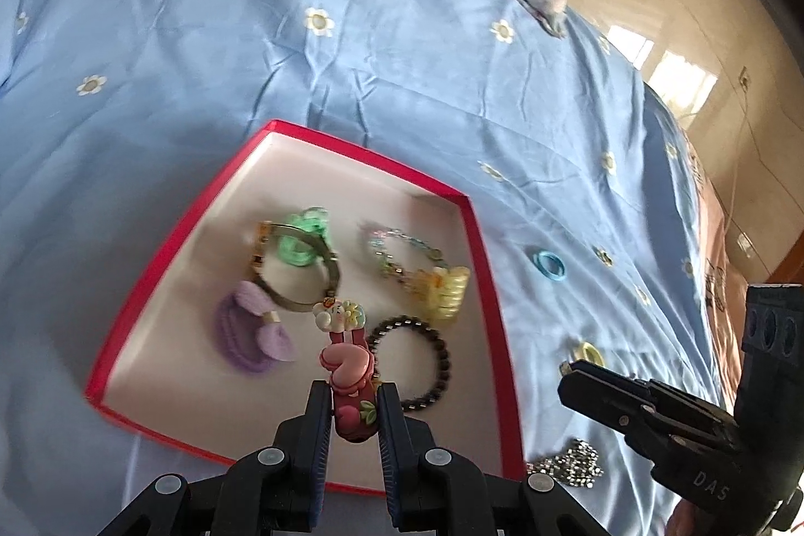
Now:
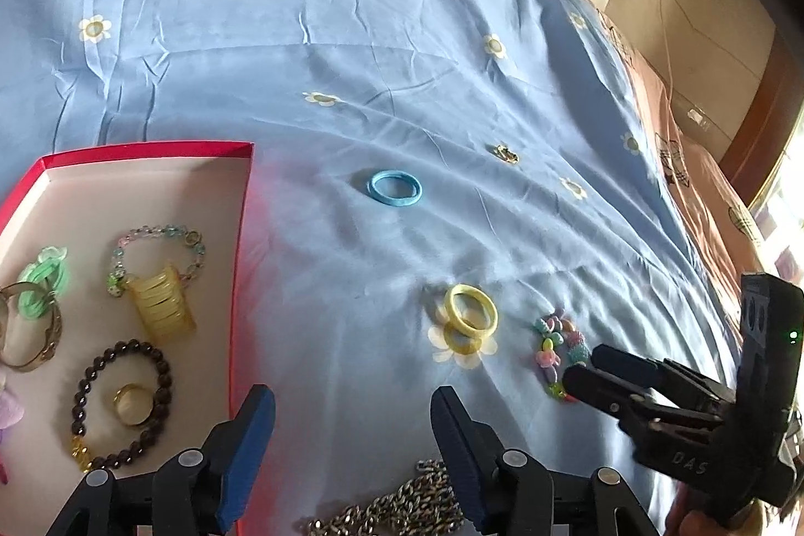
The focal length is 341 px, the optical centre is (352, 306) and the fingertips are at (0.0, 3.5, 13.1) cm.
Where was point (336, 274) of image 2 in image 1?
[527, 315]
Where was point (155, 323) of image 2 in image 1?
[439, 309]
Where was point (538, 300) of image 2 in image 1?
[622, 367]
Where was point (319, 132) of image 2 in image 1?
[503, 204]
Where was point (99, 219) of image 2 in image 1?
[334, 201]
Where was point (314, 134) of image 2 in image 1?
[500, 204]
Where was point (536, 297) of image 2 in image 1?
[621, 365]
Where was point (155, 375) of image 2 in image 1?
[432, 349]
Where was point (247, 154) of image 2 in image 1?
[462, 203]
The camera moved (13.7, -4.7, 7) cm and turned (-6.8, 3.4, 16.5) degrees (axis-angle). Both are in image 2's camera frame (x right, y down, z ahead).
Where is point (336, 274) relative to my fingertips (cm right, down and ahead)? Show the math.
Same point in image 1: (527, 315)
Lens distortion: too large to triangulate
Depth by eye ≈ 20.5 cm
Right of the camera = (x − centre x) × depth ÷ focal length = (336 − 352) × 20.5 ÷ 341 = -1.0 cm
Down from the camera = (y − centre y) × depth ÷ focal length = (274 − 306) × 20.5 ÷ 341 = -1.9 cm
From the fingertips = (right, down, depth) − fingertips = (-1.0, -1.9, 20.5) − (0.0, 3.5, 13.1) = (-1.0, -5.4, 7.4) cm
Would the fingertips close on that exact spot? no
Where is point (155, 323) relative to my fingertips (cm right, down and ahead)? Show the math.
Same point in image 1: (439, 309)
Lens distortion: too large to triangulate
Depth by eye ≈ 14.8 cm
Right of the camera ≈ -9.8 cm
Down from the camera ≈ 0.8 cm
From the fingertips = (right, down, depth) − fingertips = (-9.8, 0.8, 14.8) − (0.0, 3.5, 13.1) = (-9.8, -2.7, 1.7) cm
Would the fingertips close on that exact spot? no
